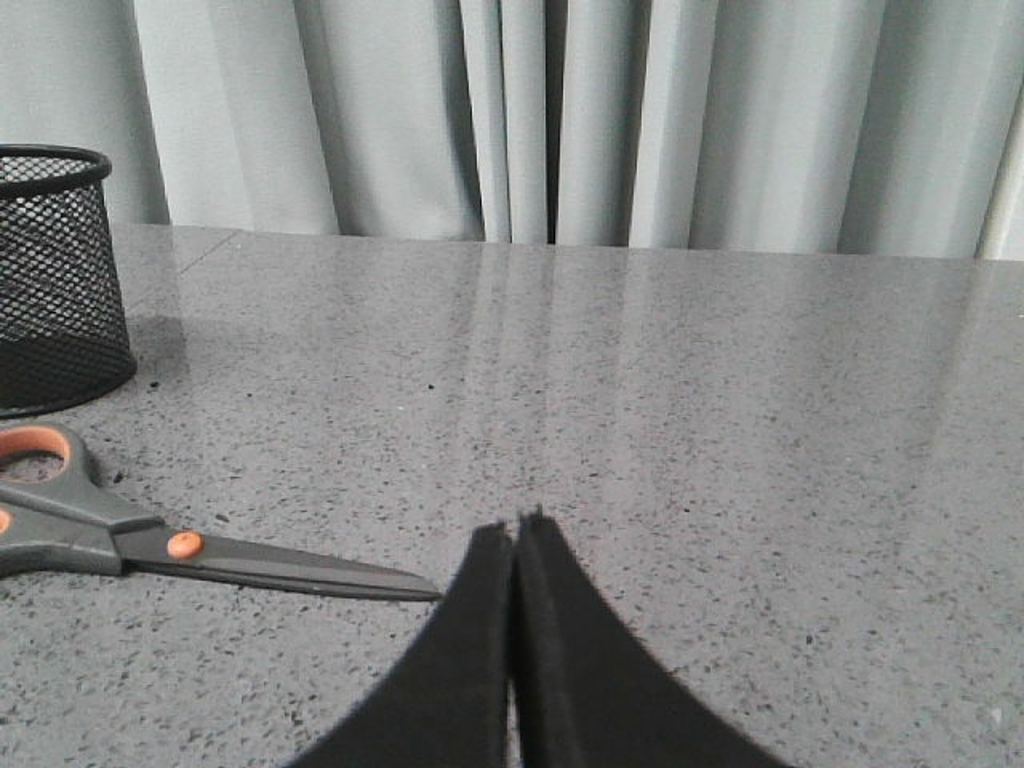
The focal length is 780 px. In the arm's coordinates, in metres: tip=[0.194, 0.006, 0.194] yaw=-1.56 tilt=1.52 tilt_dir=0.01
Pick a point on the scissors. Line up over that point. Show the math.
Scissors: at (61, 524)
Going straight down, the gripper lands: below the image
Gap right in the image ≈ -0.142 m
Gap up in the image ≈ 0.116 m
Image right, in the arm's axes = (cos(yaw), sin(yaw)) = (cos(-1.56), sin(-1.56)) = (0.011, -1.000)
Image up, in the arm's axes = (-sin(yaw), cos(yaw)) = (1.000, 0.011)
Move = gap right × image right + gap up × image up = -0.142 × (0.011, -1.000) + 0.116 × (1.000, 0.011) = (0.114, 0.143) m
Target = tip + move = (0.194, 0.006) + (0.114, 0.143) = (0.308, 0.149) m
Distance to move = √(0.114² + 0.143²) = 0.183 m
Lined up to begin with (within 0.02 m)? 0.183 ≥ 0.02, so no
